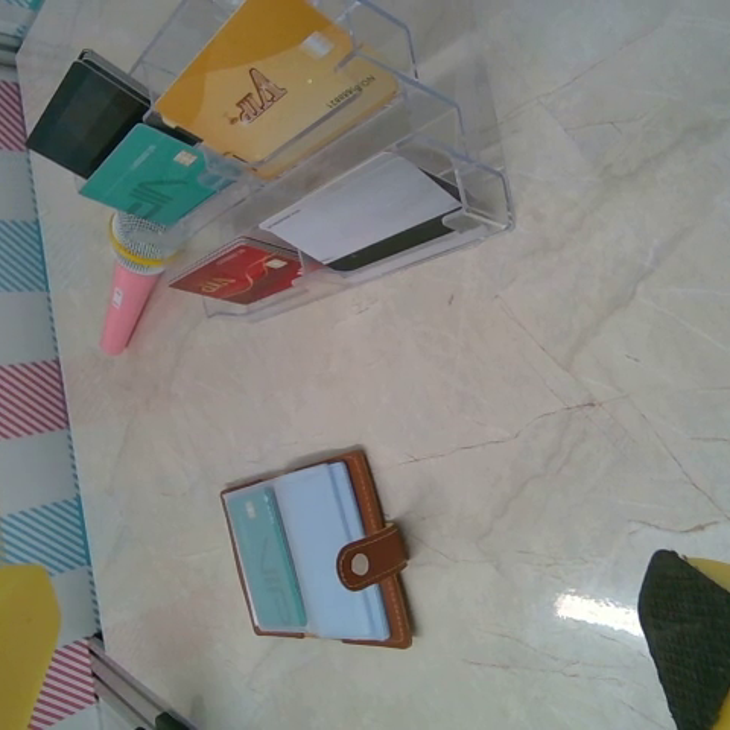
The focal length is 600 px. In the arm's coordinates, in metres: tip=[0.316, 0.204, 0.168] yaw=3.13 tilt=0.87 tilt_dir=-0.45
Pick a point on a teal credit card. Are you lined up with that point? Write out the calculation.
Teal credit card: pixel (263, 560)
Where the gripper would land if lowered straight down: (696, 428)
Gap right in the image ≈ -0.246 m
Gap up in the image ≈ -0.126 m
Image right, in the arm's axes = (cos(yaw), sin(yaw)) = (cos(3.13), sin(3.13)) = (-1.000, 0.012)
Image up, in the arm's axes = (-sin(yaw), cos(yaw)) = (-0.012, -1.000)
Move = gap right * image right + gap up * image up = -0.246 * (-1.000, 0.012) + (-0.126) * (-0.012, -1.000) = (0.248, 0.123) m
Goal = tip + move = (0.316, 0.204) + (0.248, 0.123) = (0.564, 0.327) m
Distance to move = sqrt(0.248^2 + 0.123^2) = 0.277 m
Lined up (within 0.02 m)? 0.277 >= 0.02, so no
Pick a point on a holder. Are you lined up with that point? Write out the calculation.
Holder: pixel (315, 552)
Where the gripper would land if lowered straight down: (696, 428)
Gap right in the image ≈ -0.192 m
Gap up in the image ≈ -0.103 m
Image right, in the arm's axes = (cos(yaw), sin(yaw)) = (cos(3.13), sin(3.13)) = (-1.000, 0.012)
Image up, in the arm's axes = (-sin(yaw), cos(yaw)) = (-0.012, -1.000)
Move = gap right * image right + gap up * image up = -0.192 * (-1.000, 0.012) + (-0.103) * (-0.012, -1.000) = (0.193, 0.101) m
Goal = tip + move = (0.316, 0.204) + (0.193, 0.101) = (0.509, 0.305) m
Distance to move = sqrt(0.193^2 + 0.101^2) = 0.218 m
Lined up (within 0.02 m)? 0.218 >= 0.02, so no
